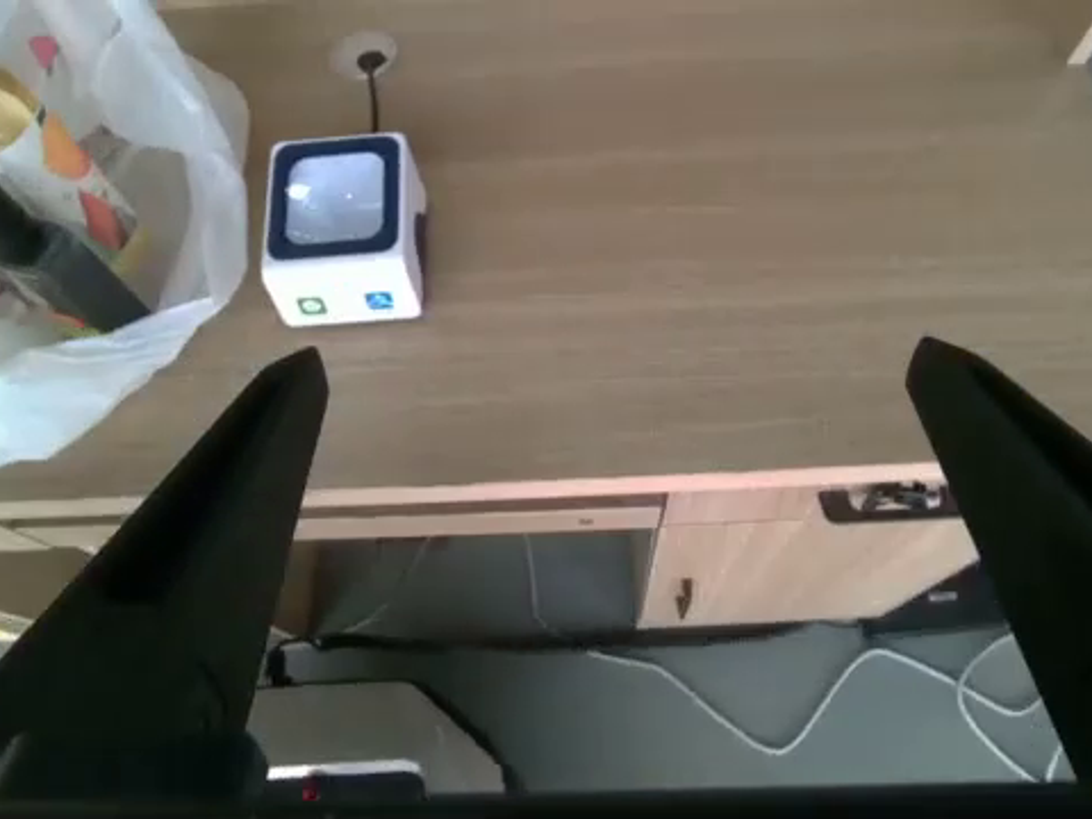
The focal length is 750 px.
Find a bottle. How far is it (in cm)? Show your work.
Pixel: (64, 280)
Edge pixels: (12, 285), (58, 225)
Apparent span = sqrt((58 - 12)**2 + (285 - 225)**2) = 76 px
Real span ~ 4.6 cm
Depth = focal length * real span / apparent span = 750 * 4.6 / 76 = 45.4 cm
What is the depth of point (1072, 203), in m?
0.525
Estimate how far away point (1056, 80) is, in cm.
58.0
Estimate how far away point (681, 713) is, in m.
1.055
